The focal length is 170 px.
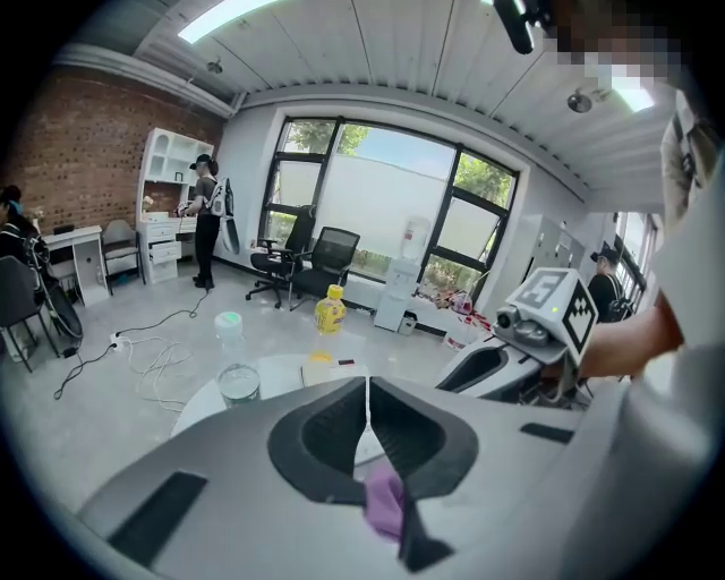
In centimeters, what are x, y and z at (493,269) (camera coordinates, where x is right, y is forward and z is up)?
(179.5, 203.9, 32.7)

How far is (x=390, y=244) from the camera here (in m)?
2.330

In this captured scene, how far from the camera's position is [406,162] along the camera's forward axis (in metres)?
1.969

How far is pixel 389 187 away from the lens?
210.6 cm

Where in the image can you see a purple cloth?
(385, 500)

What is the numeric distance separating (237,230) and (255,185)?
765mm

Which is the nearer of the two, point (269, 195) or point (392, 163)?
point (392, 163)

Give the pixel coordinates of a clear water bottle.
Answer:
(236, 368)

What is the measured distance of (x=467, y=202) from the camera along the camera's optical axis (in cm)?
198.0

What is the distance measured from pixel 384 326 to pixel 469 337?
0.976 metres

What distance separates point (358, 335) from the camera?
1.789m

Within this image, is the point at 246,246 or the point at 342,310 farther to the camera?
the point at 246,246

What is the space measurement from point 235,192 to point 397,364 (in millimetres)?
3323

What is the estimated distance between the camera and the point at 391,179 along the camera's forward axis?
2070 millimetres

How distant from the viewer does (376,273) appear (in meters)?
2.485

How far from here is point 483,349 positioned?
0.170 meters

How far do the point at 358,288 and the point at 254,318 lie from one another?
1.267 meters

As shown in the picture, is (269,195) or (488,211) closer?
(488,211)

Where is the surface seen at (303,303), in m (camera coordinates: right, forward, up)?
(-0.767, 2.048, -0.133)
